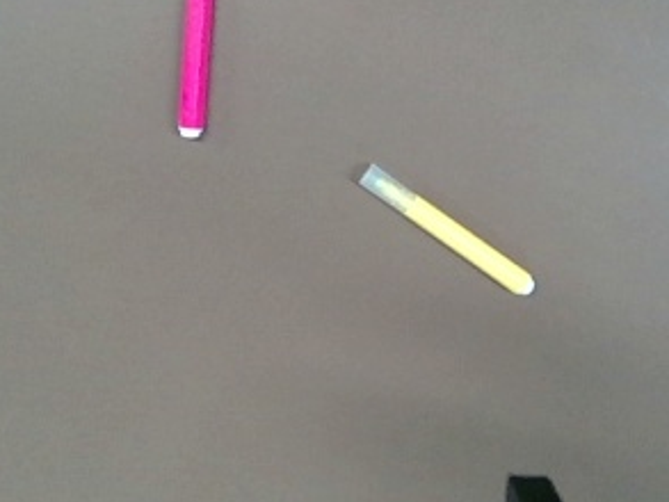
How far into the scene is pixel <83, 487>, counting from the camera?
The estimated depth of pixel <83, 487> from the camera is 23.9 inches.
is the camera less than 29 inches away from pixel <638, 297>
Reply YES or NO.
YES.
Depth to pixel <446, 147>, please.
The estimated depth of pixel <446, 147> from the camera is 22.1 inches.
